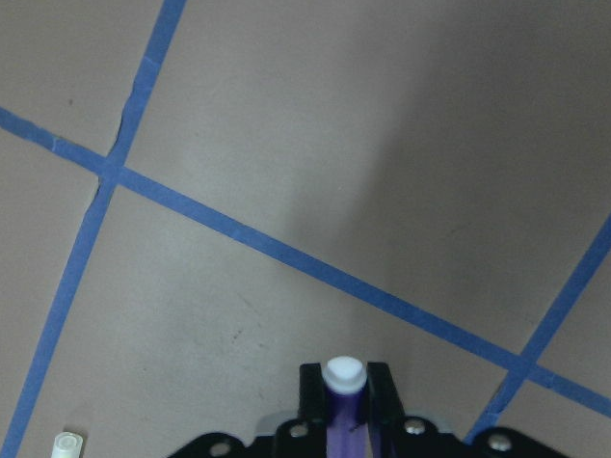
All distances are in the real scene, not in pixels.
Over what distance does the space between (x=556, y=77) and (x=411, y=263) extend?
4.41 inches

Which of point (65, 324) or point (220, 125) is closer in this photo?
point (220, 125)

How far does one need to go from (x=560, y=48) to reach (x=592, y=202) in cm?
7.6

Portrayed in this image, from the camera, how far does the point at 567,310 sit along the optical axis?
23.4 cm

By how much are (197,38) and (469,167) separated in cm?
14.7

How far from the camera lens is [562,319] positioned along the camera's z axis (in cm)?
23.5

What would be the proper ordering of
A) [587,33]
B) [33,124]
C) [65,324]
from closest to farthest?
[587,33], [33,124], [65,324]

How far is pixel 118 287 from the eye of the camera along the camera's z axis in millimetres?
247

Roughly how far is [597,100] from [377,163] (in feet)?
0.351

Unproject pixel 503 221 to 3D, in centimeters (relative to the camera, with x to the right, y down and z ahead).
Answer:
(10.0, -0.4, 22.6)

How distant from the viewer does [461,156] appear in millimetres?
220

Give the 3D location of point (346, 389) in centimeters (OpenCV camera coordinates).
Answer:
(1.3, 5.0, 13.8)

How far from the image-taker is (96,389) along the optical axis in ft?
0.861

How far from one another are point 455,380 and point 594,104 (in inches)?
6.19

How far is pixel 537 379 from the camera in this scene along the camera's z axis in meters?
0.244

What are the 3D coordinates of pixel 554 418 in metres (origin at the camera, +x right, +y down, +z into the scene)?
(0.140, 0.107, 0.249)

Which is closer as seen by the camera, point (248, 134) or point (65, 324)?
point (248, 134)

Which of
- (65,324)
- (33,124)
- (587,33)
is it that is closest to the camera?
(587,33)

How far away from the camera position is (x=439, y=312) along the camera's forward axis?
23.9cm

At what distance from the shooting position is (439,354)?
0.801ft

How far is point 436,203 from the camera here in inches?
8.91

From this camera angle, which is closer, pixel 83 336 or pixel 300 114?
pixel 300 114

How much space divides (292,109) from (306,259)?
0.077 metres
